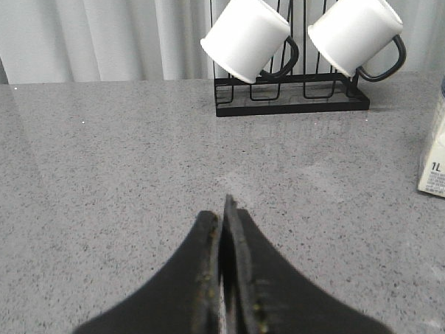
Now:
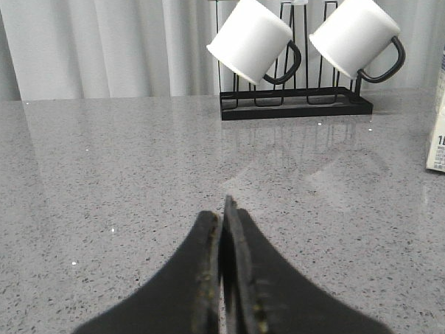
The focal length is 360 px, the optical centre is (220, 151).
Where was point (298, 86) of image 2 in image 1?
[295, 73]
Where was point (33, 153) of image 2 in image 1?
[25, 160]
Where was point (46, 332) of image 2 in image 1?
out of view
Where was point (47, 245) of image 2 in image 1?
[45, 285]
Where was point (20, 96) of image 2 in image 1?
[7, 80]
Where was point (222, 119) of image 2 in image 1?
[217, 115]
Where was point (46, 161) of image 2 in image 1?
[39, 171]
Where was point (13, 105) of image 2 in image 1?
[1, 88]
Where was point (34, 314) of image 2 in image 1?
out of view
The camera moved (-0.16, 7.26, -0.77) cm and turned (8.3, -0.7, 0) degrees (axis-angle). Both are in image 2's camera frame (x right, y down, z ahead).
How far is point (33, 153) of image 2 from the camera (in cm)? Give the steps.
In image 1: (25, 160)
Lens distortion: small
Without the rotation = (25, 160) rotated by (-8.3, 0.7, 0) degrees = (28, 213)
Shift in y = 213 − 153 = 60 px
Pixels from centre = 213 − 151 = 62 px
Depth = (focal length × move down − pixels from centre × move ahead) ÷ shift = (360 × 7.26 − 62 × (-0.77)) ÷ 60 = (2613.6 − (-47.74)) ÷ 60 = 2661.34 ÷ 60 = 44.4 cm
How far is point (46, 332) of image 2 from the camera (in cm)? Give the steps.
In image 1: out of view, so can't triangulate
Depth ≈ 19.7 cm
